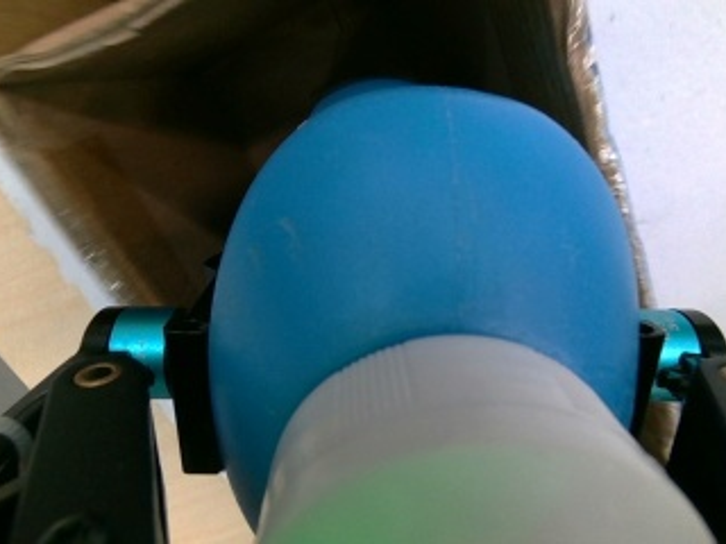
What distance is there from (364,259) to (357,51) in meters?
0.185

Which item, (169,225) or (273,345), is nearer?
(273,345)

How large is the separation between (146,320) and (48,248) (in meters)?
0.224

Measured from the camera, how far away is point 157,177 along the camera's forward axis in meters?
0.130

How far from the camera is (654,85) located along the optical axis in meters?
0.245

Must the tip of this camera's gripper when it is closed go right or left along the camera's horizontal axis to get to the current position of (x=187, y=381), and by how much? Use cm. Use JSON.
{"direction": "left", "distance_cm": 4.1}

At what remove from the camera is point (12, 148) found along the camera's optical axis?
0.270 ft

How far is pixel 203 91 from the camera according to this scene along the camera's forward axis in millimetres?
217

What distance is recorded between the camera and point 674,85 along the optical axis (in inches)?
9.66

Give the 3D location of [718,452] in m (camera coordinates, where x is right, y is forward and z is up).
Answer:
(0.054, 0.076, -0.028)

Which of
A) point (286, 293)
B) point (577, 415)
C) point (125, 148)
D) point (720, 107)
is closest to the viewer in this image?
point (577, 415)

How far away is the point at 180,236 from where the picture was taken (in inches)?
4.94

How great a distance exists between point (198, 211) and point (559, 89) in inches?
4.22

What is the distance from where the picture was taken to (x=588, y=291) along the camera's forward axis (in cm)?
8.7

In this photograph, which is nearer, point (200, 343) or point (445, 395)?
point (445, 395)

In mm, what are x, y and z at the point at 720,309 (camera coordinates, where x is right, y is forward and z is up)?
(208, 292, -22)

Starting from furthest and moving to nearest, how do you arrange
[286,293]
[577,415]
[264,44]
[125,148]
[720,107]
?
[720,107], [264,44], [125,148], [286,293], [577,415]

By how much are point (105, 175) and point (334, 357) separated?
0.221 feet

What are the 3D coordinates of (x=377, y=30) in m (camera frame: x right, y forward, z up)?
(0.007, 0.231, 0.113)

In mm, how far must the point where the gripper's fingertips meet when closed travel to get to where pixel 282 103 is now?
162

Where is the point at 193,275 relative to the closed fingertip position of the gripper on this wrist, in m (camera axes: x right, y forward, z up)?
(-0.048, 0.008, 0.007)

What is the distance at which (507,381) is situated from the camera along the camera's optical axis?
65mm

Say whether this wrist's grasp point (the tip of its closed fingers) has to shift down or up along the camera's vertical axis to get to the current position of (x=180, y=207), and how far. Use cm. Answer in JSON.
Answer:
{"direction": "up", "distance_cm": 2.6}

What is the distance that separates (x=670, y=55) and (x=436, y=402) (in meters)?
0.256

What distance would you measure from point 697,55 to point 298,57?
19.3cm

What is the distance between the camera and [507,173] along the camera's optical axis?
84 mm

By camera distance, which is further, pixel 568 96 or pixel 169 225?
pixel 169 225
